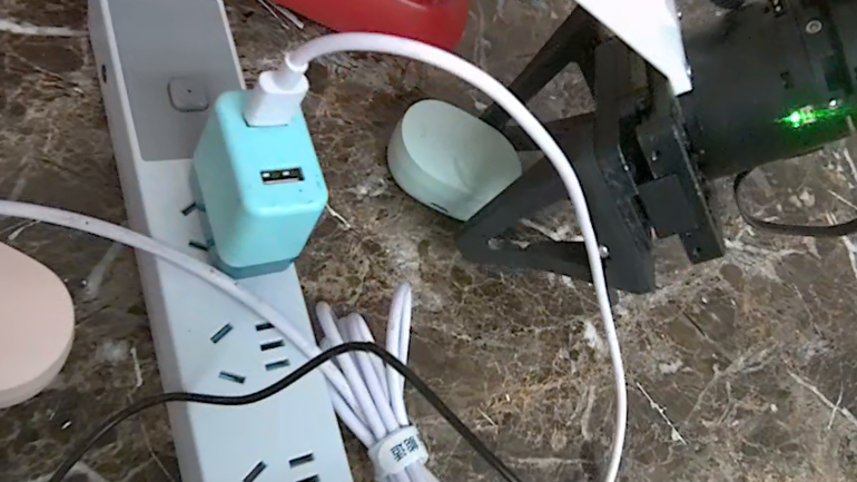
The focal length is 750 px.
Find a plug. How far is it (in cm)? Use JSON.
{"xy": [255, 165], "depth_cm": 21.5}
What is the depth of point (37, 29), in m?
0.280
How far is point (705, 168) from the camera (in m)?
0.285
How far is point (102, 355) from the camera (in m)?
0.244
